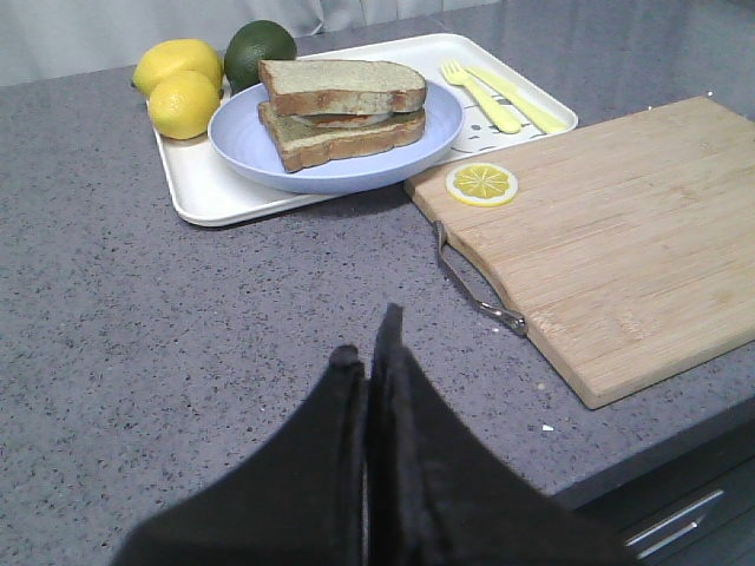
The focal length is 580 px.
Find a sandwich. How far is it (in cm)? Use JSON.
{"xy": [332, 109], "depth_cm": 47.1}
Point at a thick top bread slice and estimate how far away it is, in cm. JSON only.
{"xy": [326, 85], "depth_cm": 47.5}
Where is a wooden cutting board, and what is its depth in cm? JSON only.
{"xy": [619, 250], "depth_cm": 40.4}
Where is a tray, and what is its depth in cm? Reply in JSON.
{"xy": [210, 195], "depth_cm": 48.3}
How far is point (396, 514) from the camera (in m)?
0.07
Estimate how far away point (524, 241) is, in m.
0.41
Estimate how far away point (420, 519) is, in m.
0.07
